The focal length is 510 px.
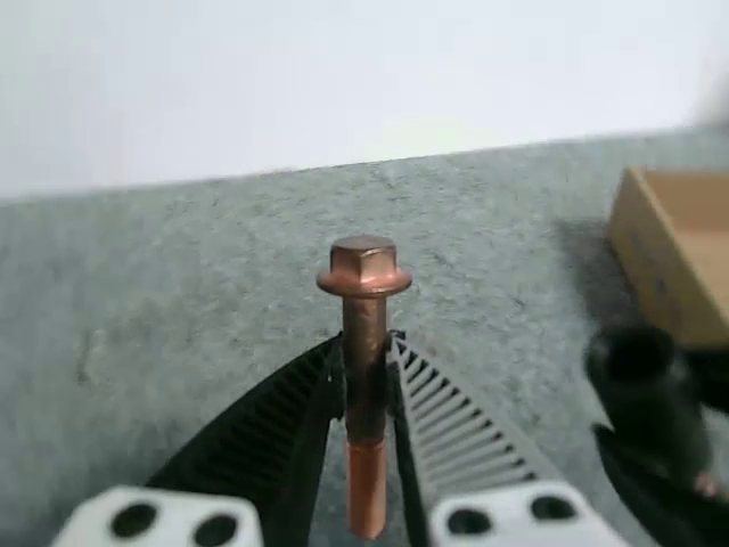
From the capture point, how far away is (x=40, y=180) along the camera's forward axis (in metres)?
0.41

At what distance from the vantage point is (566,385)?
266 millimetres

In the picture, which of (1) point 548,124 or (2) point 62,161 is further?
(1) point 548,124

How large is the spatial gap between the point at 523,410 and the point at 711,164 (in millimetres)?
389

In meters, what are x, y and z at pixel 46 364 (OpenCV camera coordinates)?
(-0.170, 0.048, 0.275)

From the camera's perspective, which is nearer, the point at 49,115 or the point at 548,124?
the point at 49,115

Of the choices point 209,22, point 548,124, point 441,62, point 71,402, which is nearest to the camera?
point 71,402

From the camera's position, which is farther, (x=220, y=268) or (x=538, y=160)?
(x=538, y=160)

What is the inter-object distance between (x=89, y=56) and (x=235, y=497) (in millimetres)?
388

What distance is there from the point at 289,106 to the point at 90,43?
147 millimetres

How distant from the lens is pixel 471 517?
0.08m

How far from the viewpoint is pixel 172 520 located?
72 mm

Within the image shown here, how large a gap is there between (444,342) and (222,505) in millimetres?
225

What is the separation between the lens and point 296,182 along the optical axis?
1.502 ft

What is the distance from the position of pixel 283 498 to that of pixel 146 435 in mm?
183

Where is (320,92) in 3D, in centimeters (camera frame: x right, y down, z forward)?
(-3.6, -14.9, 42.3)

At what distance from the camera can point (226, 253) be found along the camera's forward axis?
0.37 meters

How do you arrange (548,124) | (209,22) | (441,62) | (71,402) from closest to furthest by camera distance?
1. (71,402)
2. (209,22)
3. (441,62)
4. (548,124)

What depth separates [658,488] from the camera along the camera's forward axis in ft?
0.35

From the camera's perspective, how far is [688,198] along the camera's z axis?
347 millimetres

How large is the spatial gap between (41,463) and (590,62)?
50.4 cm

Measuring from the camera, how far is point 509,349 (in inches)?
11.27

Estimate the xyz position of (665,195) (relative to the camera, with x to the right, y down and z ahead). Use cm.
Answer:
(20.2, -5.3, 34.6)
